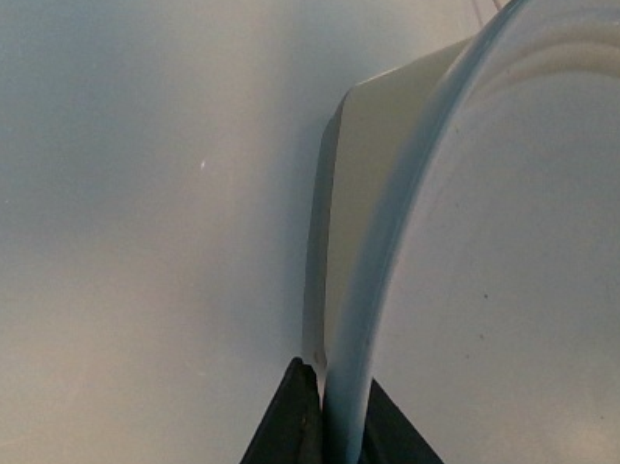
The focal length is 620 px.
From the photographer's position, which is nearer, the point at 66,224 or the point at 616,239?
the point at 616,239

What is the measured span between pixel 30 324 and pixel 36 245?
0.142 feet

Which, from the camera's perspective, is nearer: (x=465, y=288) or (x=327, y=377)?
(x=327, y=377)

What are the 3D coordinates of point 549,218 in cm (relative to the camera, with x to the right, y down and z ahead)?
(5.4, -0.3, 14.5)

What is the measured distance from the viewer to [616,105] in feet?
0.516

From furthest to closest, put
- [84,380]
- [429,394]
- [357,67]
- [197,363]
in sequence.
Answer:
[357,67] → [197,363] → [84,380] → [429,394]

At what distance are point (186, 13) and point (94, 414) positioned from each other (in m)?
0.267

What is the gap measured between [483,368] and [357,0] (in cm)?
46.0

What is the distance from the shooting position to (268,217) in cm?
43.3

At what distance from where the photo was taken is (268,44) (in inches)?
18.19

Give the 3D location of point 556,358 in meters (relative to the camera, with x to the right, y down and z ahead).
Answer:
(0.057, 0.029, 0.147)

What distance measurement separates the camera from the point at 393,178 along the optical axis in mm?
89

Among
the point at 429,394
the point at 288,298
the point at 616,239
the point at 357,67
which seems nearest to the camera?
the point at 429,394

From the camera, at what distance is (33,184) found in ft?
1.097

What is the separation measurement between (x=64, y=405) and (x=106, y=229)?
0.334ft

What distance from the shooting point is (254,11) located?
18.06 inches

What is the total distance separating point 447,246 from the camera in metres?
0.127

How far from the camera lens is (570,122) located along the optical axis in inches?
5.83

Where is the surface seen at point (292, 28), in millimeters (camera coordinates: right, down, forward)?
(-14, -156, 480)

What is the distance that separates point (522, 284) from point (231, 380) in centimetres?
28.4

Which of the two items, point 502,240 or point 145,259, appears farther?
point 145,259

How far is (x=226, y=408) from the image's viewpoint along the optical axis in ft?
1.271

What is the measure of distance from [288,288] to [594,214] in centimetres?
29.5
